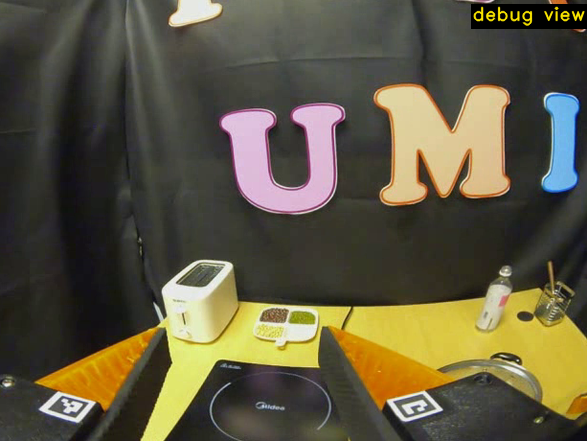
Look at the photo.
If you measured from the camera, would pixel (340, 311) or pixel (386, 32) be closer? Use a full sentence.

When pixel (340, 311) and pixel (386, 32) are compared by distance to the camera, the closer is pixel (386, 32).

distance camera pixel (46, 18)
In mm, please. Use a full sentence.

The estimated depth of pixel (46, 18) from the camera is 419 millimetres.

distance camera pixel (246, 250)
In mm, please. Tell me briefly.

The distance from the camera to pixel (246, 250) is 819 millimetres.

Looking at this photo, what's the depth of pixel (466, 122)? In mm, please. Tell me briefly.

Pixel (466, 122) has a depth from the camera of 588 millimetres.

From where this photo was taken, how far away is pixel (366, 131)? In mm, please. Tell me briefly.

In camera coordinates, pixel (366, 131) has a depth of 654 millimetres.

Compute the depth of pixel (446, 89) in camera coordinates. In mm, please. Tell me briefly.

The distance from the camera to pixel (446, 89) is 577 millimetres.

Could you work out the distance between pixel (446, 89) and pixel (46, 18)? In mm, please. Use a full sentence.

Taking depth into account, pixel (446, 89) and pixel (46, 18) are 1030 millimetres apart.

